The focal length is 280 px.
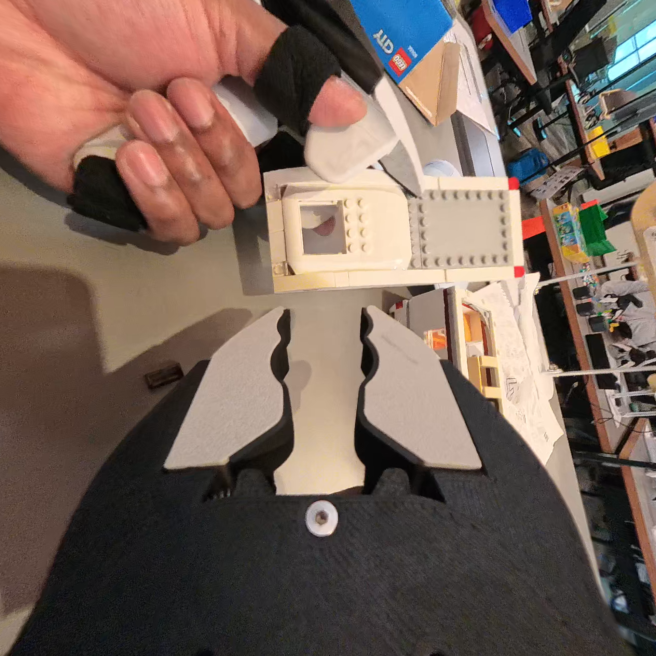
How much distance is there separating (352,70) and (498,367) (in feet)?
0.711

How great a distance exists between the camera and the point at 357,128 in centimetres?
12.7

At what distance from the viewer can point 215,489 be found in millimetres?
62

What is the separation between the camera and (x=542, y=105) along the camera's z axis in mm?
2814

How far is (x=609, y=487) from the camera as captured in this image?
125.0 centimetres

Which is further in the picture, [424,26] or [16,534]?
[424,26]

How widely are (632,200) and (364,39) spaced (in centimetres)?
557.6

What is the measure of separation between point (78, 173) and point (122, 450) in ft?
0.325

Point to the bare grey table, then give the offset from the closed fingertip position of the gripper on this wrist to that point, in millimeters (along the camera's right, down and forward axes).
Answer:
[142,284], offset (-97, -15, 1)

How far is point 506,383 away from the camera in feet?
1.137

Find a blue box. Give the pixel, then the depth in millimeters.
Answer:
(408, 39), 303 millimeters

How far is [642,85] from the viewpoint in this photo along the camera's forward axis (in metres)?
3.878

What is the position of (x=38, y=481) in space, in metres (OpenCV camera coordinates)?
(-0.116, 0.062, 0.110)

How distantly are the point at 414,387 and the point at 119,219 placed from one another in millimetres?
129

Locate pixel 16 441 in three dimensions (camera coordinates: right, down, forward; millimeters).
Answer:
(-123, 45, 109)

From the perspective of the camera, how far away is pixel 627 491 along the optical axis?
1.150 m

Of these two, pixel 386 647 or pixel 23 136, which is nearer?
pixel 386 647

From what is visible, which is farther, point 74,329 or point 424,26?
point 424,26

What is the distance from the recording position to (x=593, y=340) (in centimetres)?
126.3
